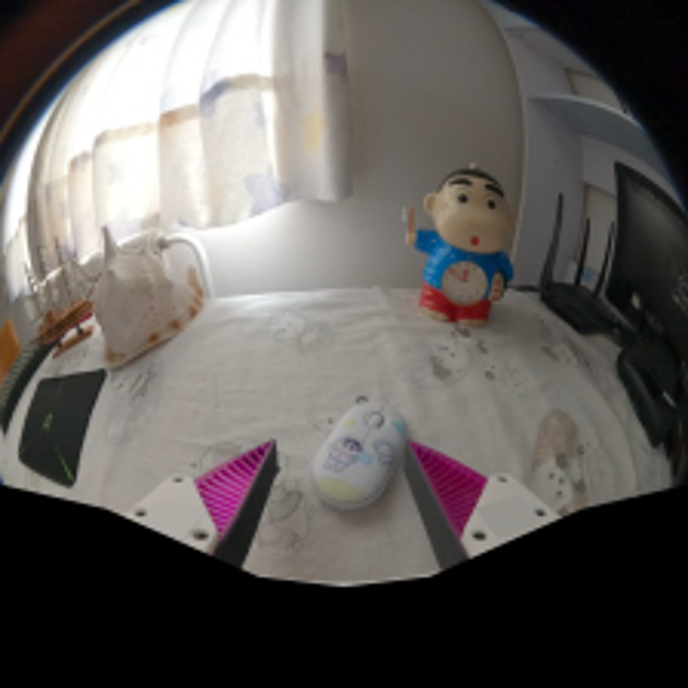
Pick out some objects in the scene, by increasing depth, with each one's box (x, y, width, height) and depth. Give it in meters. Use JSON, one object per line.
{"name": "white computer mouse", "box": [310, 402, 95, 108], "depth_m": 0.191}
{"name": "cartoon boy figurine clock", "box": [405, 166, 108, 160], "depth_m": 0.318}

